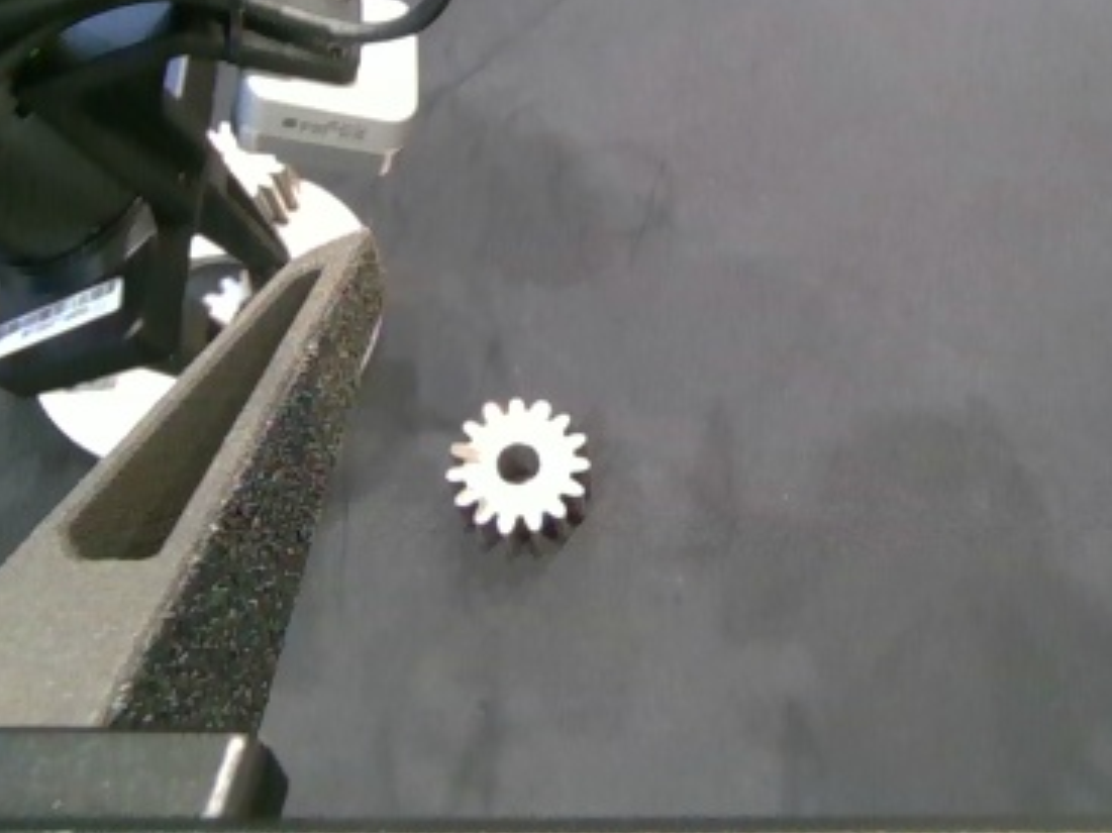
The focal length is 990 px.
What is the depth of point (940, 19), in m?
0.509
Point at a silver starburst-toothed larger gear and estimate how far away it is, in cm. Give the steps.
Position in the image: (522, 458)
Opposite edges: (452, 467), (586, 467)
Size in the image = 586 - 452 = 134 px
True size: about 4.8 cm
Distance = focal length * true size / size in the image = 990 * 4.8 / 134 = 35.5 cm
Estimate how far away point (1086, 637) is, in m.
0.361
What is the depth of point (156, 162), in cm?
27.4
